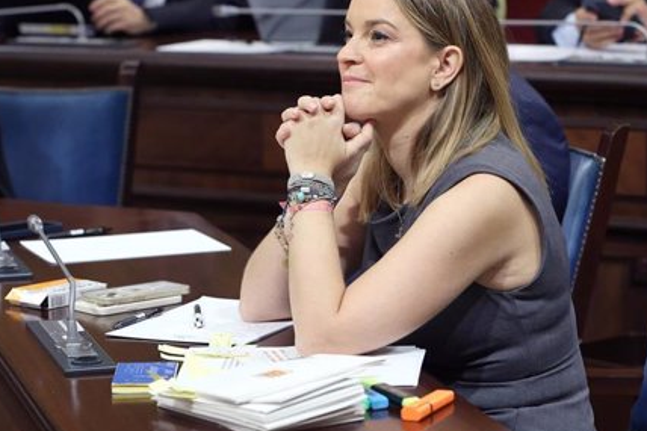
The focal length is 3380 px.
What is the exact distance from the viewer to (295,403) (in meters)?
3.52

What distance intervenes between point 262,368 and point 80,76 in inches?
218

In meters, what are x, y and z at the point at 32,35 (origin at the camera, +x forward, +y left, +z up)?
(9.82, 0.85, 0.52)

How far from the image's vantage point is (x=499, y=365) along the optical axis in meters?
4.15

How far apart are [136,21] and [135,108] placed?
3.05 m

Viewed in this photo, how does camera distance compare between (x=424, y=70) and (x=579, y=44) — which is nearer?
(x=424, y=70)

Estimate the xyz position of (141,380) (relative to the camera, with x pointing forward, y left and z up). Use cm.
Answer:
(389, 21, -19)

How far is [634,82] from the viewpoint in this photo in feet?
25.0

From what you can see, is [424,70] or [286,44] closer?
[424,70]

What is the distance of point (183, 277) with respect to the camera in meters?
5.08

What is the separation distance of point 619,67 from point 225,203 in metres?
1.53

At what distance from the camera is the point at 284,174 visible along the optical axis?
8697 millimetres

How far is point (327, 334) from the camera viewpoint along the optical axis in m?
4.00

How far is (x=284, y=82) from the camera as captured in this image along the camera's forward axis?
341 inches

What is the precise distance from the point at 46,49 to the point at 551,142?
4055 mm

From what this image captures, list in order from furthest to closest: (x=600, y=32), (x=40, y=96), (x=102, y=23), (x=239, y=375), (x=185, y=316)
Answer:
(x=102, y=23), (x=600, y=32), (x=40, y=96), (x=185, y=316), (x=239, y=375)

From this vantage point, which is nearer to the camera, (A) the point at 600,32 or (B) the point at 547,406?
(B) the point at 547,406

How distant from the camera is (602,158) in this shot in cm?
545

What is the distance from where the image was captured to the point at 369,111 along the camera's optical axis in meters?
4.28

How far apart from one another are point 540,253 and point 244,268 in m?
1.15

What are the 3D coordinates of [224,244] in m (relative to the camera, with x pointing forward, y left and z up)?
(5.59, 0.16, -0.05)

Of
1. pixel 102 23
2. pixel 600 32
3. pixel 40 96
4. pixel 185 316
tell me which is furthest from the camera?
pixel 102 23

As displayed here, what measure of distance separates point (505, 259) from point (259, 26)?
16.6ft
